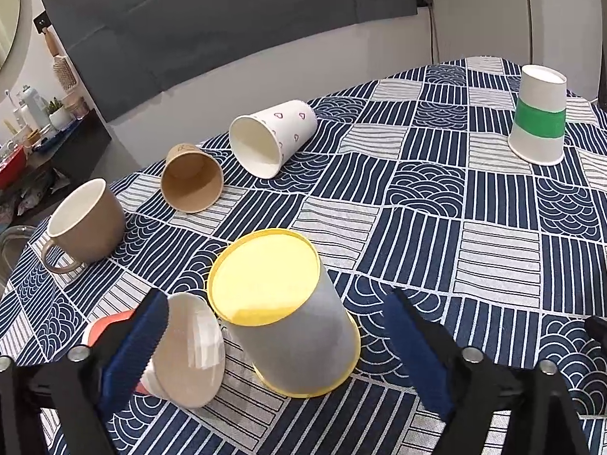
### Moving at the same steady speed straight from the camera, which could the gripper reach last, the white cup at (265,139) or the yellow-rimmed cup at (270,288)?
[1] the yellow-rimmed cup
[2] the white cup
[2] the white cup

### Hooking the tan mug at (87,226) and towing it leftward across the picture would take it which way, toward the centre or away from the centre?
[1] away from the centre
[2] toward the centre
[1] away from the centre

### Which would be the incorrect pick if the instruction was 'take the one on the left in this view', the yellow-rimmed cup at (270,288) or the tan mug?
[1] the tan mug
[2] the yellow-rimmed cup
[2] the yellow-rimmed cup

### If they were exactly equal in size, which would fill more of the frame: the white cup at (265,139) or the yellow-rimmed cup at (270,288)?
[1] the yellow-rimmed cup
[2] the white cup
[1] the yellow-rimmed cup

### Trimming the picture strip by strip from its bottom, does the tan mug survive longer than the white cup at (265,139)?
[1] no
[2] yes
[1] no

